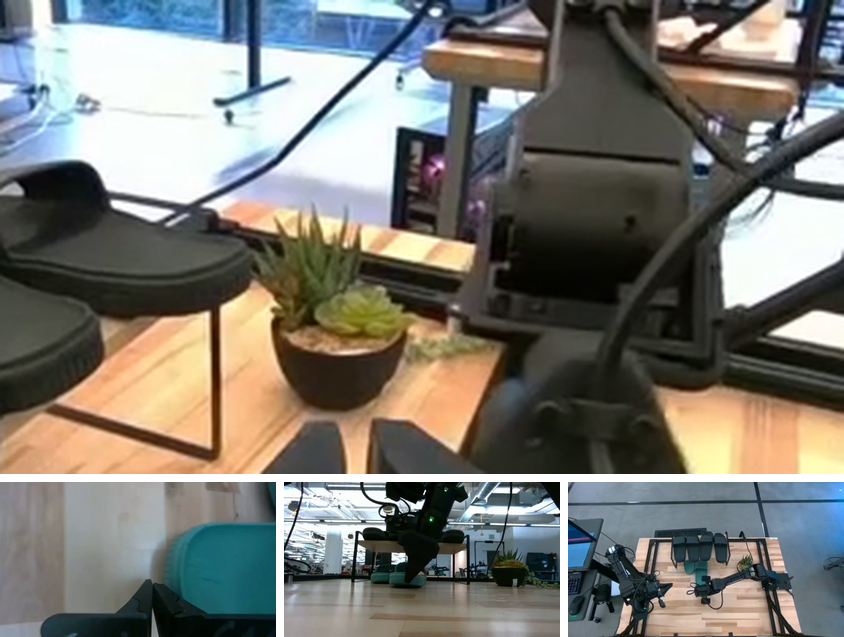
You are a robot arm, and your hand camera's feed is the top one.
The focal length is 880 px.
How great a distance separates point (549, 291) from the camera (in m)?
0.315

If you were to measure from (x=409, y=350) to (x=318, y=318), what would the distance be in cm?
12.5

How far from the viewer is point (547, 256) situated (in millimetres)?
311

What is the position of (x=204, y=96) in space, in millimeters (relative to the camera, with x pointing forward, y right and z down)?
(4603, -1156, -746)

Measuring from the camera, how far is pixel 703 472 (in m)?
0.633

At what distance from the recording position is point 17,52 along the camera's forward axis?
15.811 ft

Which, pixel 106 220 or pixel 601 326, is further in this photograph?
pixel 106 220

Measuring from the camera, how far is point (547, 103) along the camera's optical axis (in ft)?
1.119

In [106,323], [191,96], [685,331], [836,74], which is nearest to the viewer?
[685,331]

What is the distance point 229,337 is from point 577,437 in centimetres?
54.7

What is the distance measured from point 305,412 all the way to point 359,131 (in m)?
3.703

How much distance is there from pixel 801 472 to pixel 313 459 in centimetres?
63.6

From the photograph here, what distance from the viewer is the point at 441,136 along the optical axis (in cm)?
267.9

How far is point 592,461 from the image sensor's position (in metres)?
0.241

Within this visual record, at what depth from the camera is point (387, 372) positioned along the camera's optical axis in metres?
0.654

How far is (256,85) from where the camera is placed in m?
4.707

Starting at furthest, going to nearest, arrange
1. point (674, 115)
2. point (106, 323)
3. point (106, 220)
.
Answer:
1. point (106, 220)
2. point (106, 323)
3. point (674, 115)

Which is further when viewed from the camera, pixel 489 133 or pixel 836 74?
pixel 489 133

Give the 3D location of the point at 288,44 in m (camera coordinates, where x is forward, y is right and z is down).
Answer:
(5.061, -0.774, -1.096)

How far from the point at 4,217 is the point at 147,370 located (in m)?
0.236

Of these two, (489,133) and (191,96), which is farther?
(191,96)

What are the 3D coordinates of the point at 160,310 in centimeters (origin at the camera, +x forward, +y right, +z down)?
(43.7, -13.4, 3.7)

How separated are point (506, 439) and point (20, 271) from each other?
0.310m
